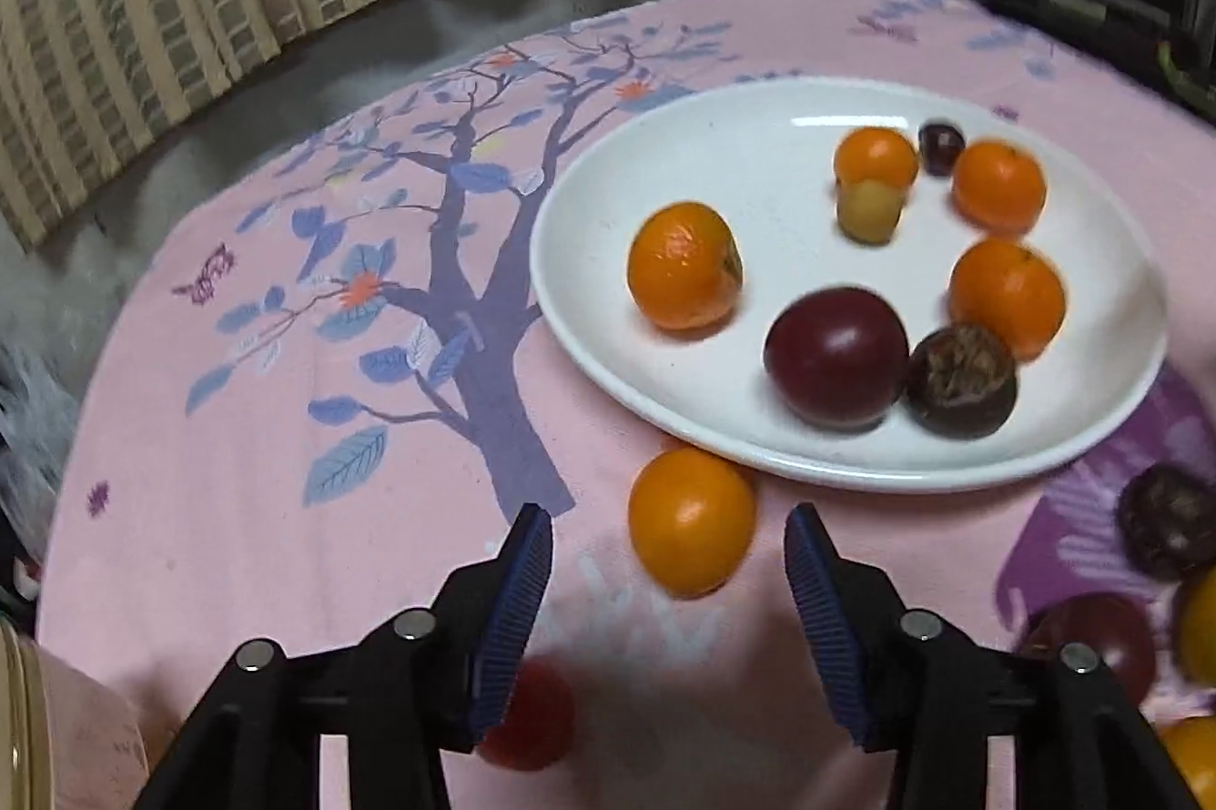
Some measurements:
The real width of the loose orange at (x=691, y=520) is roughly 34 millimeters.
